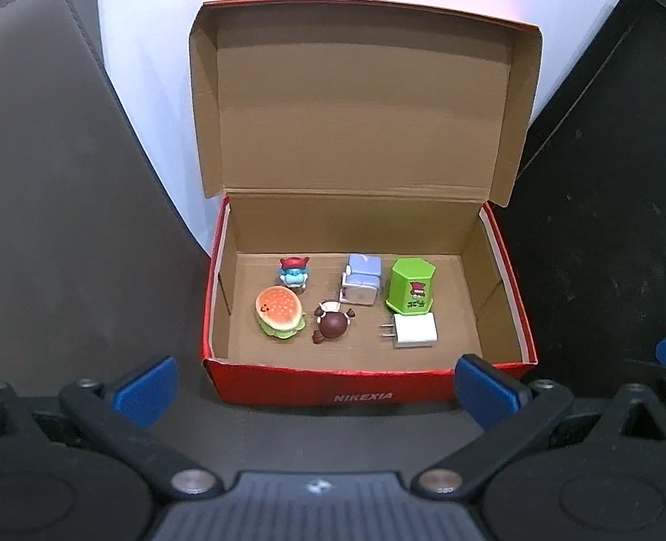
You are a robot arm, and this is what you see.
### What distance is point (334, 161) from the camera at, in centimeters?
About 35.5 cm from the camera.

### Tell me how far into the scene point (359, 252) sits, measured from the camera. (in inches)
17.7 in.

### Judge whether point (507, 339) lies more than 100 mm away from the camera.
yes

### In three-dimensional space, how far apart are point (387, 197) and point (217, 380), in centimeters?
It comes to 26.4 cm.

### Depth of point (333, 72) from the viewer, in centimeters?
That's 29.1 cm.

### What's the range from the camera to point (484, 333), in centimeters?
Depth: 38.1 cm.

